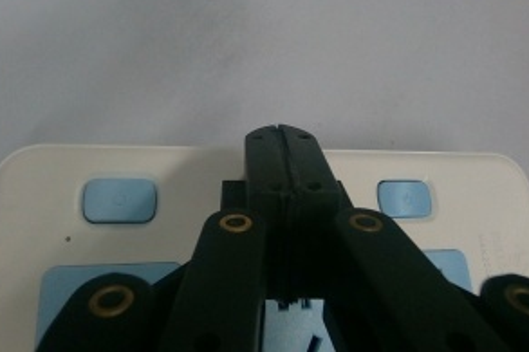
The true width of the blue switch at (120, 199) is 0.01 m.
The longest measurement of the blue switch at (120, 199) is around 0.02 m.
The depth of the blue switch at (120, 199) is 0.11 m.
